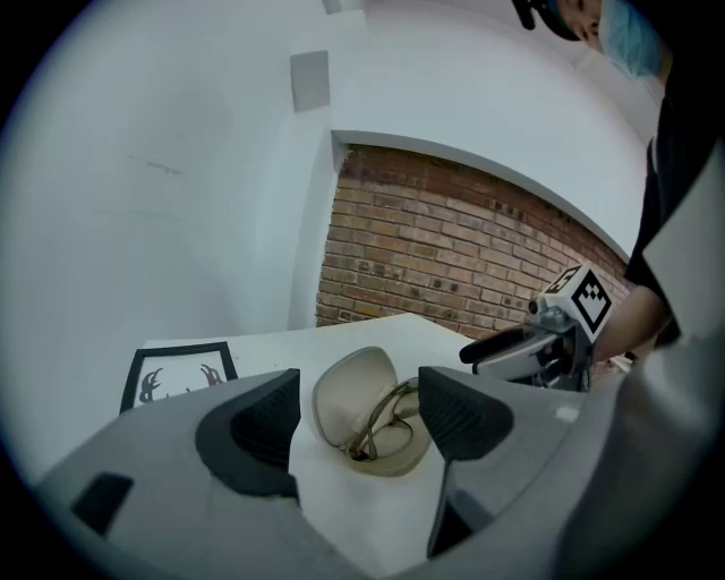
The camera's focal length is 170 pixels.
Q1. distance camera the spot at (369, 349)
A1. 9.8 inches

Q2. How far is the spot at (310, 288) from me, looking through this camera?
A2. 27.9 inches

Q3. How far away from the viewer does the spot at (394, 152) sit?
A3. 24.9 inches

